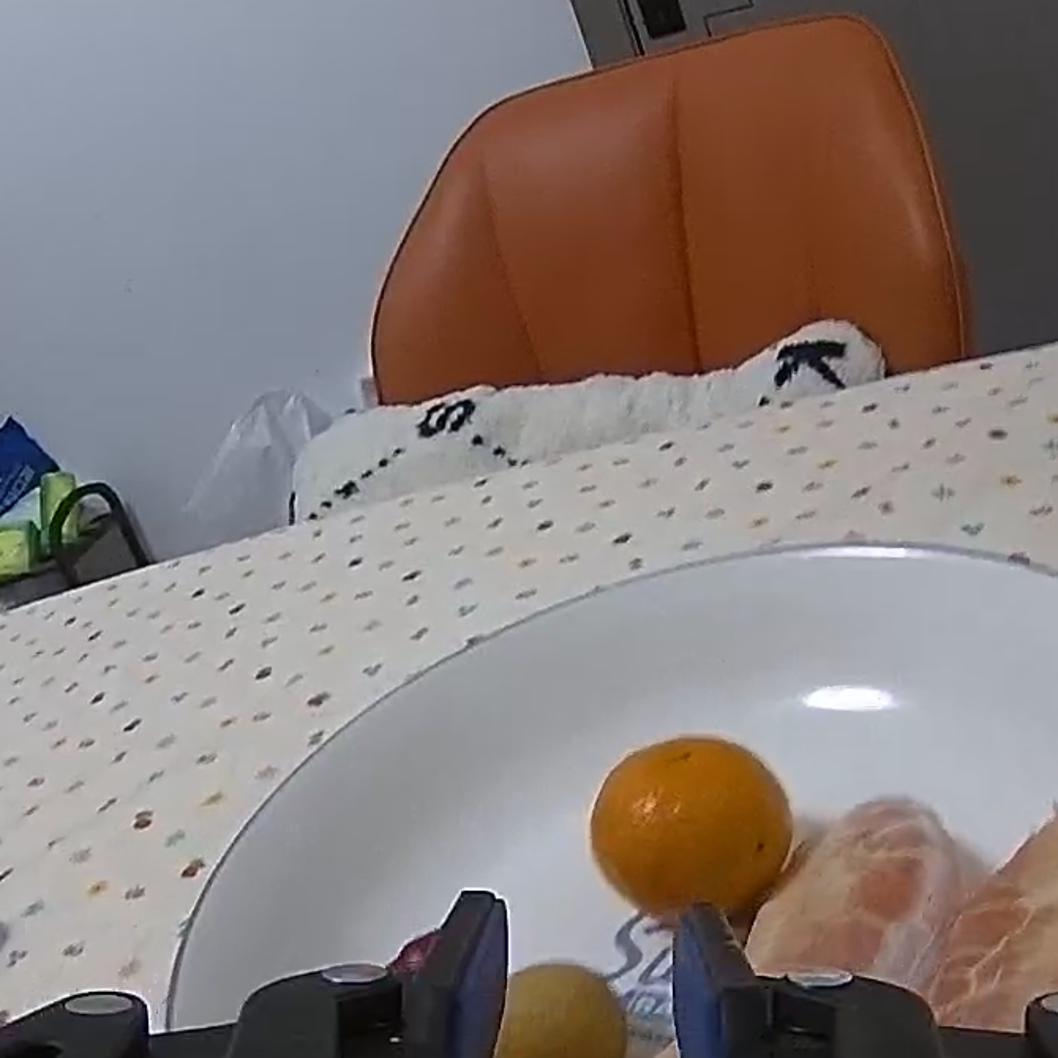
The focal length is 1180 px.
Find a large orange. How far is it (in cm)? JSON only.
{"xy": [694, 821], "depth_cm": 22.0}
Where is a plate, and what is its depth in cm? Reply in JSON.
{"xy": [975, 686], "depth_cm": 24.8}
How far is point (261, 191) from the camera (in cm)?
166.4
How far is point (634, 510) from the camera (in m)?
0.448
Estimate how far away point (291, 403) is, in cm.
165.4
